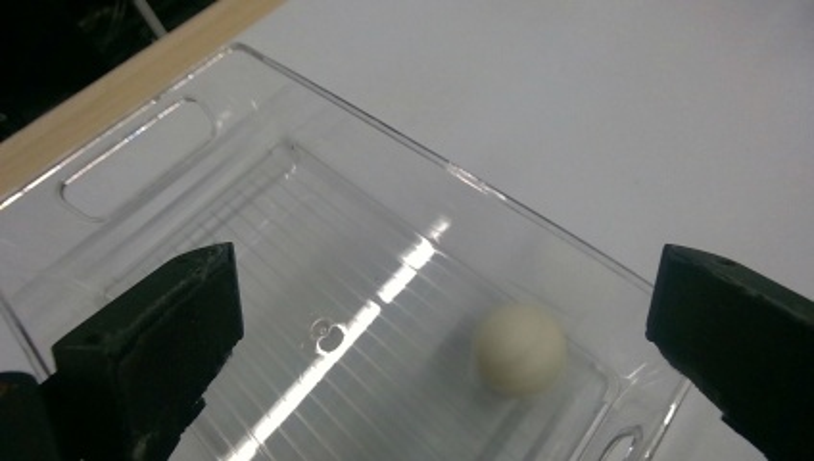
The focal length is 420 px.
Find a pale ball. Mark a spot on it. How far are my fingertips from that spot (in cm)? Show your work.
Where the fingertips would meet: at (442, 258), depth ≈ 11.4 cm
Pale ball: at (519, 346), depth ≈ 16.3 cm
Forward = object depth - fingertip depth = 16.3 - 11.4 = 4.9 cm
Right of the fingertips ≈ 3.4 cm
Down from the fingertips ≈ 3.8 cm
Distance = sqrt(forward^2 + right^2 + down^2) = sqrt(4.9^2 + 3.4^2 + 3.8^2) = 7.1 cm
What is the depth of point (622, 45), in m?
0.311
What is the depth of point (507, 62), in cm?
31.4
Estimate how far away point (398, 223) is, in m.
0.256
